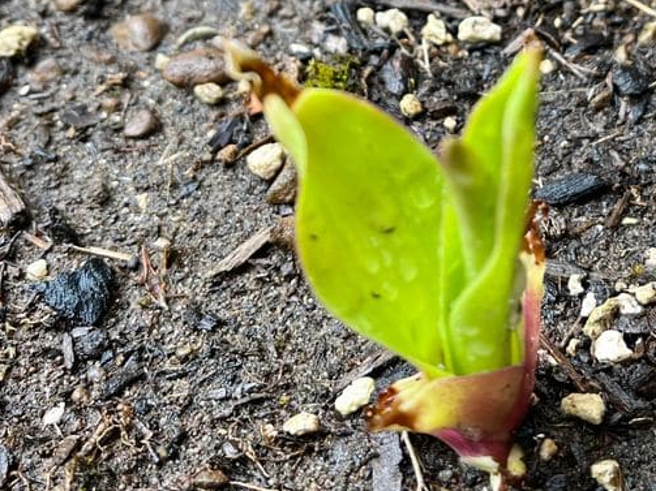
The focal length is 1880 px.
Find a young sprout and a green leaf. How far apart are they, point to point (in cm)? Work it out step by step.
Young sprout: pixel (423, 248), depth ≈ 31.2 cm
Green leaf: pixel (491, 216), depth ≈ 29.2 cm
Offset across the image ≈ 1.3 cm
Depth offset = 31.2 - 29.2 = 2.0 cm
Total distance = √(offset across the image² + depth offset²) = √(1.3² + 2.0²) = 2.4 cm
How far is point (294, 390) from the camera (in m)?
0.357
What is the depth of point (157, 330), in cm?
36.7
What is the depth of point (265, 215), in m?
0.383
